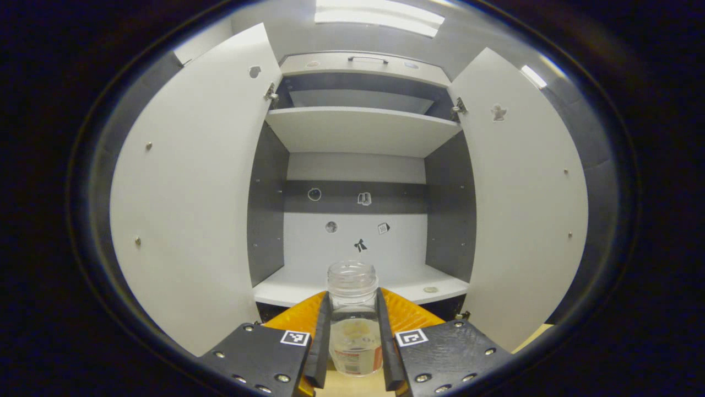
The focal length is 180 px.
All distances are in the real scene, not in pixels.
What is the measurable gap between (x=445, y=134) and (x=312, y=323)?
0.539m

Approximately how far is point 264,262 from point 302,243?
0.623 ft

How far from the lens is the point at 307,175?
595 millimetres

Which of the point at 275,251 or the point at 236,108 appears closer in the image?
the point at 236,108

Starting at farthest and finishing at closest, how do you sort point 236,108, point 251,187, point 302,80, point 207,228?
point 302,80, point 251,187, point 236,108, point 207,228

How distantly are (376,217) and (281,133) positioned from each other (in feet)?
1.402

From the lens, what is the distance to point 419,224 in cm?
59.5

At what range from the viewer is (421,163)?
625 millimetres

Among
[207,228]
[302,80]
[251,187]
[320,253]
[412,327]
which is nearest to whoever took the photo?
[412,327]

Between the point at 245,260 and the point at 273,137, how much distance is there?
1.211ft

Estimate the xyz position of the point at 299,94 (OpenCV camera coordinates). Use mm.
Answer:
(-171, -392, 453)

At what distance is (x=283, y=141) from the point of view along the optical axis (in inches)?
19.66

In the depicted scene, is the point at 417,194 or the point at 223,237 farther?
the point at 417,194

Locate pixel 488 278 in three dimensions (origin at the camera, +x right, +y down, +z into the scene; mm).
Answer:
(278, 180, 244)

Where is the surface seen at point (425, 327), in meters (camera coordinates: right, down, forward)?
(0.043, 0.084, 0.071)

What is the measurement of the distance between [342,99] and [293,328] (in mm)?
631

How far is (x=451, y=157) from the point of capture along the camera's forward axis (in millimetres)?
437

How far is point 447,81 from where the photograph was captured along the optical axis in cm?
36.2

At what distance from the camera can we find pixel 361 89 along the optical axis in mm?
438

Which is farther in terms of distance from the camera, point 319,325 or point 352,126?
point 352,126

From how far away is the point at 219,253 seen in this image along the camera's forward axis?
0.196m

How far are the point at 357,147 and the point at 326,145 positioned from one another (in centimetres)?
10.1

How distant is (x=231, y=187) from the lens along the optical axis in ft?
0.775
